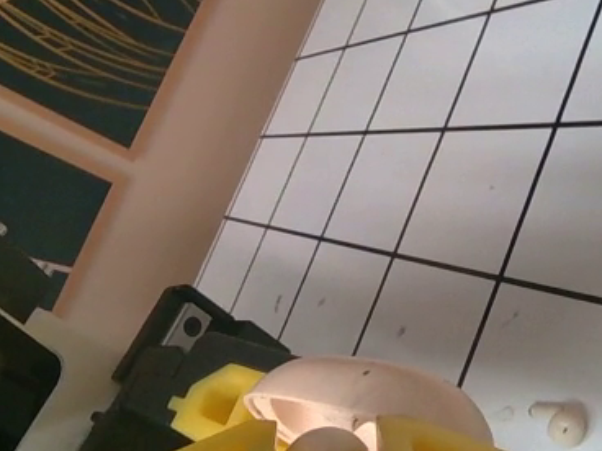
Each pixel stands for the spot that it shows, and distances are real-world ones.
Operator: Calculate the distance from the spot at pixel column 167, row 193 to the spot at pixel column 568, row 229.
Robot: around 51.7 cm
Operator: I want to know how far the spot at pixel column 529, row 178 is from the camera.
Robot: around 38.6 cm
Operator: What's the as-the-crow-flies distance from the spot at pixel column 36, row 206 to the spot at pixel column 146, row 352?
Robot: around 57.5 cm
Operator: Ranking the spot at pixel column 36, row 206 and the spot at pixel column 17, row 343 by distance from the camera, which comes out farther?
Robot: the spot at pixel column 36, row 206
Operator: i need the depth for the spot at pixel column 167, row 193
Robot: around 76.5 cm
